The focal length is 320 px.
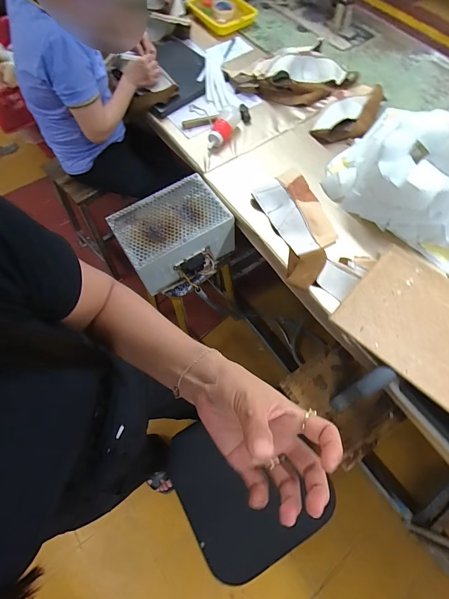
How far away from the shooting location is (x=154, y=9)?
1133 mm

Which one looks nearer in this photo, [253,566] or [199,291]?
[253,566]

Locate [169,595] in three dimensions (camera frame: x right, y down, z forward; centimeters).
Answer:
(-18.7, 101.2, 108.4)

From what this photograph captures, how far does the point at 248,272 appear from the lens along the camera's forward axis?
153.5 centimetres

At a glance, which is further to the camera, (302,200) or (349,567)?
(349,567)

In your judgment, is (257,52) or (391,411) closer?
(391,411)

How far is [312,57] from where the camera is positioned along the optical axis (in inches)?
40.45

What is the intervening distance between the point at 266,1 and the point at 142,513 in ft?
6.807

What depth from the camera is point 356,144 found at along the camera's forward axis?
90.0cm

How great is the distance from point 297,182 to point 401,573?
1.320m

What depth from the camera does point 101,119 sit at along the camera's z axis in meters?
0.948

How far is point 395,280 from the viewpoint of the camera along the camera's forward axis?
28.16 inches

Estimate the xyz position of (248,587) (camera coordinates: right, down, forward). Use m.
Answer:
(0.083, 1.001, 1.105)

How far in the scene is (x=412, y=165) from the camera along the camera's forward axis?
0.690 meters

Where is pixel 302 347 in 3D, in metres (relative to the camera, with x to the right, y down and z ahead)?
(0.355, 0.220, 1.447)

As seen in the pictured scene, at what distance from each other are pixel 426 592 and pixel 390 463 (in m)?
0.380

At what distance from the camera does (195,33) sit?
1254 millimetres

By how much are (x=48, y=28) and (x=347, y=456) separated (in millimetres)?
1269

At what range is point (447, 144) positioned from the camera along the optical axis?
648mm

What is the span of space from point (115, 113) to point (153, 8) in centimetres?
42.0

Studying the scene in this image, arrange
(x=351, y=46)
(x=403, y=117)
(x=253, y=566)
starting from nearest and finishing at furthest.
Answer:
(x=253, y=566)
(x=403, y=117)
(x=351, y=46)

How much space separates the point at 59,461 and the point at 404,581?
4.258 ft

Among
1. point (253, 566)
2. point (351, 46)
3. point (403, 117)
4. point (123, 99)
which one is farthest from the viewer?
point (351, 46)
